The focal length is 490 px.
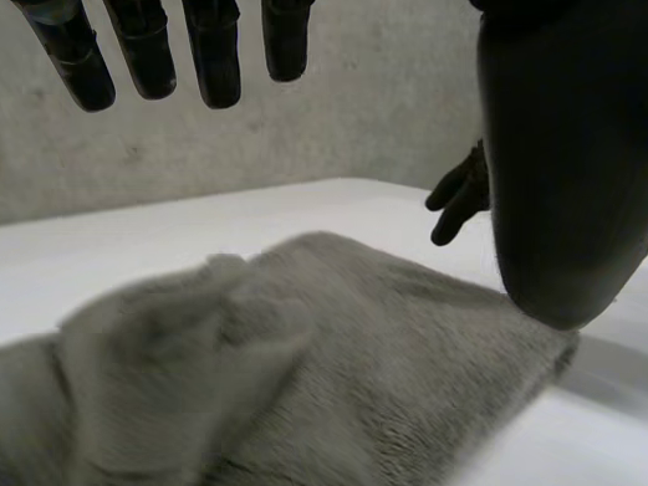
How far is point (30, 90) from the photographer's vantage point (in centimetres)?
55.2

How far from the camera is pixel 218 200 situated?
2.381 feet

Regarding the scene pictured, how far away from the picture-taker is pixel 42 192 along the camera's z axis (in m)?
0.587

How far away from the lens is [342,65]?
35.11 inches

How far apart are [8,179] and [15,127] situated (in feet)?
0.204

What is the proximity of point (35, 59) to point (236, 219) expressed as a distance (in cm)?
30.1

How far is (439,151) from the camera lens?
1.179m

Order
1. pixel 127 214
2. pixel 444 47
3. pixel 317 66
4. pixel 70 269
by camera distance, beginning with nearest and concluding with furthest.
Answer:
1. pixel 70 269
2. pixel 127 214
3. pixel 317 66
4. pixel 444 47

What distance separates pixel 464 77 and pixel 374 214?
656 mm

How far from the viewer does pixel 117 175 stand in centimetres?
64.9

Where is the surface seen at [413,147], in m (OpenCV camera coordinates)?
(0.199, -0.215, 1.102)

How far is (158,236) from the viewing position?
55.4 cm

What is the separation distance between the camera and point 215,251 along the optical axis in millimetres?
518

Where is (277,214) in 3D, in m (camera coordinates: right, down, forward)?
(-0.064, -0.039, 0.669)

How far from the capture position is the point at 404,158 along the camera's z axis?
1090mm

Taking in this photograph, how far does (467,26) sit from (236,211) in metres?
0.791

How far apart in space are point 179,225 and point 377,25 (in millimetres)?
586

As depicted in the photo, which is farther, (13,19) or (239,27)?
(239,27)

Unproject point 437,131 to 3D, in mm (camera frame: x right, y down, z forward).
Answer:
(264, -263, 1154)

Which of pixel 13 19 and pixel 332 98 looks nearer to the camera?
pixel 13 19

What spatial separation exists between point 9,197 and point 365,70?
648 millimetres

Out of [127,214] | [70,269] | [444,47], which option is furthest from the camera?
[444,47]

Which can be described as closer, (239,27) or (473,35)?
(239,27)
